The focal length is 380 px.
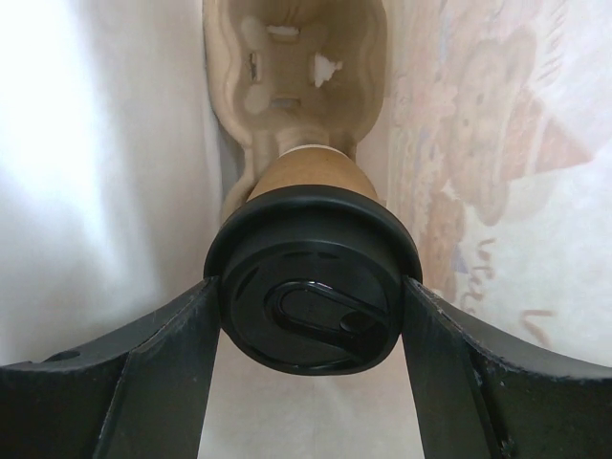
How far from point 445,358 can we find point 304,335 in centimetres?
6.7

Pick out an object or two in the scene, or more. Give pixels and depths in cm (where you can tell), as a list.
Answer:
- takeout coffee [311, 288]: 12.9 cm
- cardboard cup carrier [306, 77]

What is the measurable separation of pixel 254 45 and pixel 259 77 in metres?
0.016

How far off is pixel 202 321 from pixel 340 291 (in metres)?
0.047

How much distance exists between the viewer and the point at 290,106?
217 millimetres

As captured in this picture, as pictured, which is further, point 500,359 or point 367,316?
point 367,316

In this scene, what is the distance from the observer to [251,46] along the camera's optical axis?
7.81 inches

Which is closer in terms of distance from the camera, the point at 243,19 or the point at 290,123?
the point at 243,19

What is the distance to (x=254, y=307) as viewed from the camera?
0.450 ft

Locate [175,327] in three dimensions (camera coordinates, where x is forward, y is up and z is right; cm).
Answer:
(9.1, -2.2, -3.4)

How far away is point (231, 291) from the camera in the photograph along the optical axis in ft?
0.434

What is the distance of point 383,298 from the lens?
0.427ft

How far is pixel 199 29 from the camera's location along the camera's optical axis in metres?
0.190

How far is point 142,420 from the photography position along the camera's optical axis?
72mm

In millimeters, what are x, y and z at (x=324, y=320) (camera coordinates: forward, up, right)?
(141, -32, 4)

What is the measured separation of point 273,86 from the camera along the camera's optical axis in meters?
0.211

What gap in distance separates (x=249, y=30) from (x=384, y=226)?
0.135 meters
